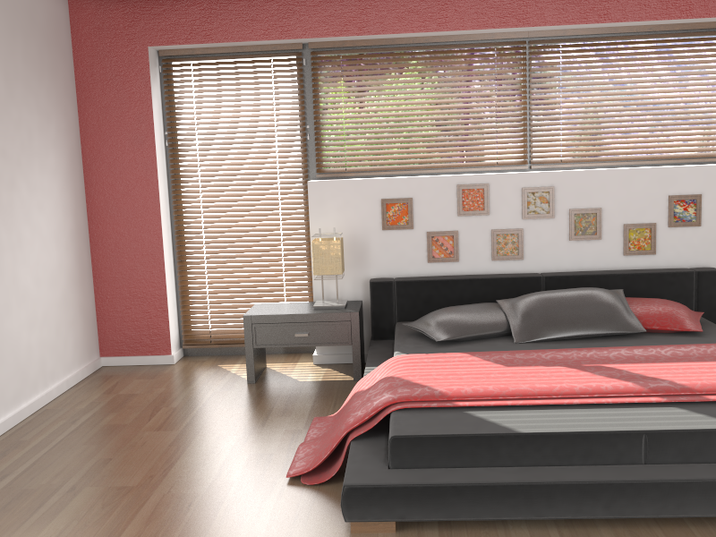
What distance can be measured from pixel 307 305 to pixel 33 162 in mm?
1816

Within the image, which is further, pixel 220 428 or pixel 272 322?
pixel 272 322

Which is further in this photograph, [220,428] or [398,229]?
[398,229]

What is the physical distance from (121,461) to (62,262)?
174cm

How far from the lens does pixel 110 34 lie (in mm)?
5136

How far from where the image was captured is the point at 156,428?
4.07 meters

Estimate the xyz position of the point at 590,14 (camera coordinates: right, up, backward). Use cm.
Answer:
(145, 158, -495)

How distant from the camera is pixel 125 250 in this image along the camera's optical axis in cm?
532

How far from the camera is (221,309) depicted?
217 inches

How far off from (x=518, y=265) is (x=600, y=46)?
1.51 metres

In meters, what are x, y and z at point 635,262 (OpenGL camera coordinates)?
(1.77, 0.04, -5.04)

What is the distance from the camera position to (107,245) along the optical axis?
5326 millimetres

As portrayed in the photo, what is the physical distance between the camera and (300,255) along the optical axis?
17.8ft

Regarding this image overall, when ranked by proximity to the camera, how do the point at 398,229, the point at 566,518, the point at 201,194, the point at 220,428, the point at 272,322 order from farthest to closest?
the point at 201,194 > the point at 398,229 > the point at 272,322 > the point at 220,428 > the point at 566,518

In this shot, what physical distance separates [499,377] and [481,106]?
236 centimetres

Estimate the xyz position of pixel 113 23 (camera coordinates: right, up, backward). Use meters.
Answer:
(-1.57, 1.57, -5.13)

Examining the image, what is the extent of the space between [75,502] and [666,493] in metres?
2.25

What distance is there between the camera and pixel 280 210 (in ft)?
17.7

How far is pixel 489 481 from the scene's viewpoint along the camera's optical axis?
2.76 metres

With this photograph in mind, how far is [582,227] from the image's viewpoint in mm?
5024

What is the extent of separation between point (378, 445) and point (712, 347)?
179 centimetres

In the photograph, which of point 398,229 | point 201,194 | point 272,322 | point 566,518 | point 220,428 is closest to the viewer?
point 566,518

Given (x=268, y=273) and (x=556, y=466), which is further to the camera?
(x=268, y=273)
